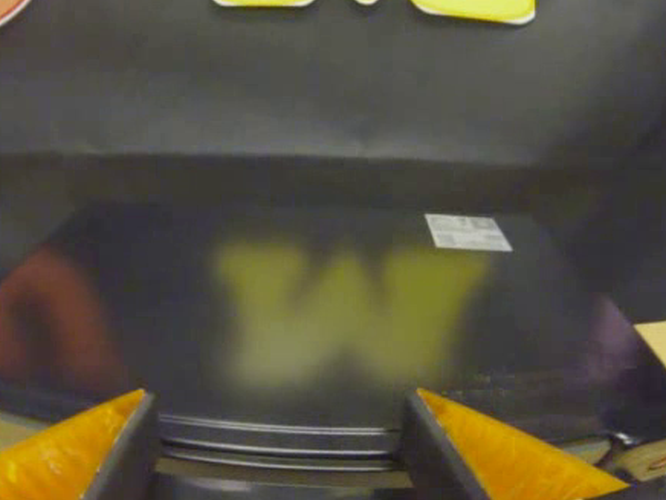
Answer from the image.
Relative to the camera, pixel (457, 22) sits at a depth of 44.5 cm.
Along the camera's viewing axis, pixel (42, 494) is 8.0 cm out.
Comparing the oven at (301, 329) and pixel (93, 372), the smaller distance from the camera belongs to pixel (93, 372).
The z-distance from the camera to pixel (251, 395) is 16.3 cm.
